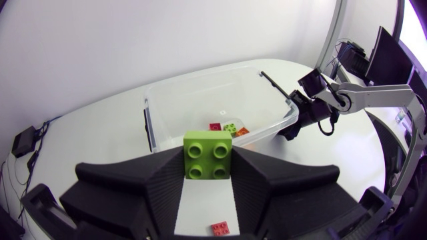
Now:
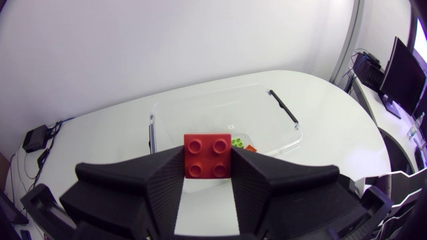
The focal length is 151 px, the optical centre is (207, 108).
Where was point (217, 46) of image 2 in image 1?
[205, 35]
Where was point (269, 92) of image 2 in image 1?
[261, 73]
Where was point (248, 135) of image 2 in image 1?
[240, 118]
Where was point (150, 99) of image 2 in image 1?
[139, 90]
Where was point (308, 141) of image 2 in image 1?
hidden
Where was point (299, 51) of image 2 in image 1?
[285, 40]
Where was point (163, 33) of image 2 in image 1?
[152, 23]
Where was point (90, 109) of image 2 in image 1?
[79, 105]
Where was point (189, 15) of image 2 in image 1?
[178, 5]
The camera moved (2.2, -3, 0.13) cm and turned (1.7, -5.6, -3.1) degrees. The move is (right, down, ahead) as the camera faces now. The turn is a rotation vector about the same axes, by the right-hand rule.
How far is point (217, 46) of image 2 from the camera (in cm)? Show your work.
In image 1: (205, 35)
Lens distortion: too large to triangulate
Estimated depth: about 57.9 cm
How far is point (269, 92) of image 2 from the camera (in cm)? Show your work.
In image 1: (261, 73)
Lens distortion: too large to triangulate
Estimated depth: about 33.6 cm
